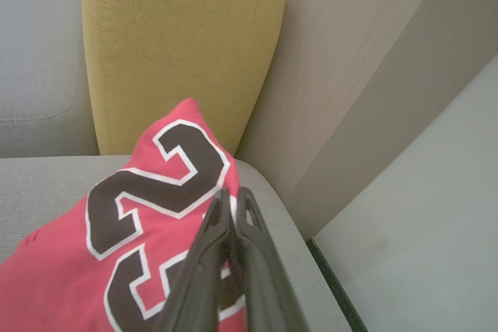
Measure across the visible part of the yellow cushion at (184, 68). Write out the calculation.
True size ≈ 29.6 cm
Edge pixels: (86, 68), (268, 68)
Apparent size = 268 - 86 = 182 px
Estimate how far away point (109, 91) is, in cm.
38.6
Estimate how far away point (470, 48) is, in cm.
28.9
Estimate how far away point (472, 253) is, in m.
0.370
